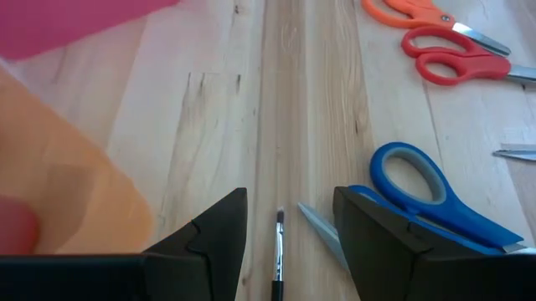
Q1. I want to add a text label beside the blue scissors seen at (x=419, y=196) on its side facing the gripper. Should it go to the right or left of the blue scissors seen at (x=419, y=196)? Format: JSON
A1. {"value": "left"}

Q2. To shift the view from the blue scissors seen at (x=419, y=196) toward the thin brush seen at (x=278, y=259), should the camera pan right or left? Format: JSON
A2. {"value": "left"}

